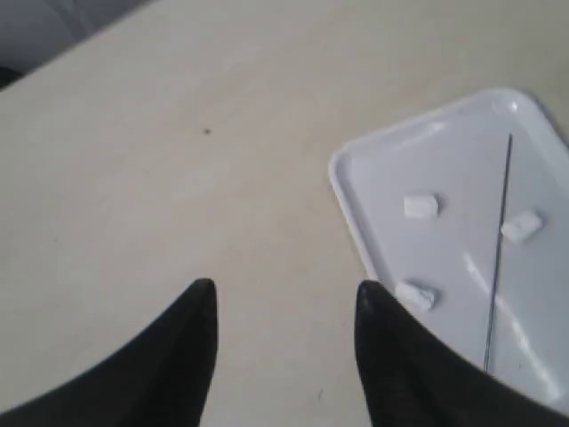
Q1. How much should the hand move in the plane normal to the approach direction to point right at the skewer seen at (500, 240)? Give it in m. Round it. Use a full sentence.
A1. Move the gripper 0.18 meters to the right and 0.09 meters down.

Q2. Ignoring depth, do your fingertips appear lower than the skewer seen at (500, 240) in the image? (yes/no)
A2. Yes.

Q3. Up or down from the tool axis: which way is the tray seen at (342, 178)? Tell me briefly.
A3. Move the gripper down.

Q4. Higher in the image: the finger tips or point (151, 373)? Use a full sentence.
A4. The finger tips are higher in the image.

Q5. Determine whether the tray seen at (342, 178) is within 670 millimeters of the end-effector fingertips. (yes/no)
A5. Yes.

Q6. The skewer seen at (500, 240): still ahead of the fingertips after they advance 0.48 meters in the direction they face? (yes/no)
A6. No.

